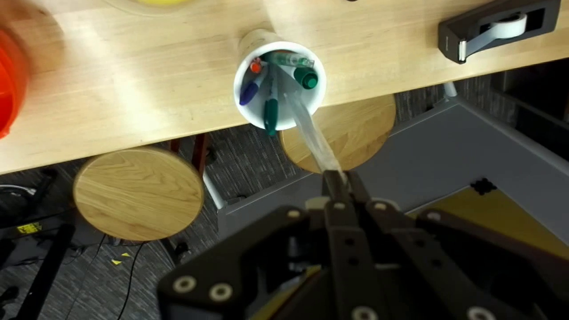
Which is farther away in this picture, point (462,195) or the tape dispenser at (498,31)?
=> point (462,195)
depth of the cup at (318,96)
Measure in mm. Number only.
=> 323
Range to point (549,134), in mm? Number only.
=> 1547
